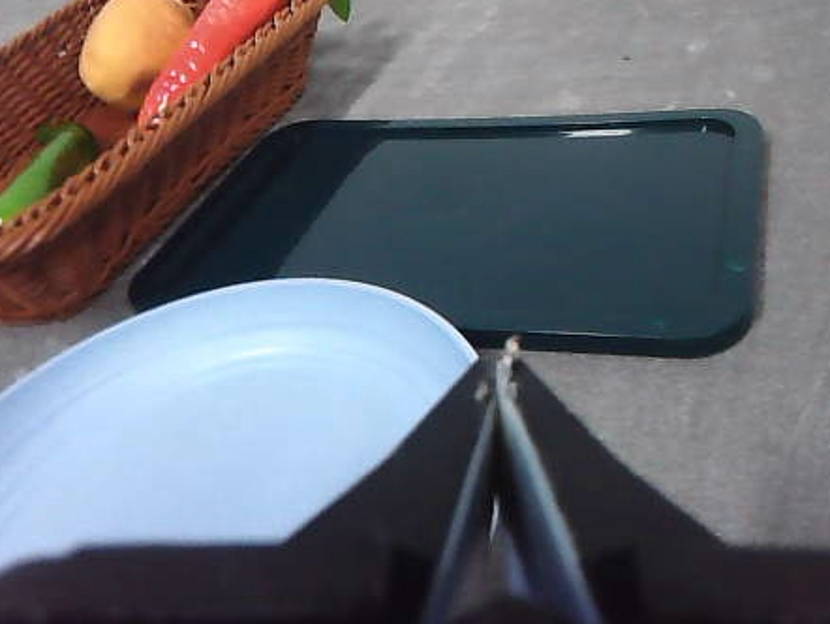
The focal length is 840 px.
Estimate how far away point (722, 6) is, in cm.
52.3
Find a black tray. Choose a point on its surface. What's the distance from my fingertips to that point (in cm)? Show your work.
Where the fingertips would meet: at (504, 420), depth ~ 12.3 cm
Black tray: at (581, 234), depth ~ 35.5 cm
Ahead = object depth - fingertip depth = 35.5 - 12.3 = 23.2 cm
Right of the fingertips ~ 3.4 cm
Down from the fingertips ~ -2.3 cm
Straight-line distance = sqrt(ahead**2 + right**2 + down**2) = sqrt(23.2**2 + 3.4**2 + (-2.3)**2) = 23.6 cm
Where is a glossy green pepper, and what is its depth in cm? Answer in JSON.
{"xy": [72, 145], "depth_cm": 43.7}
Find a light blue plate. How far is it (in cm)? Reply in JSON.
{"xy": [213, 418], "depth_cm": 29.7}
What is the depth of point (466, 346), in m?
0.27
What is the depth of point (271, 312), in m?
0.32
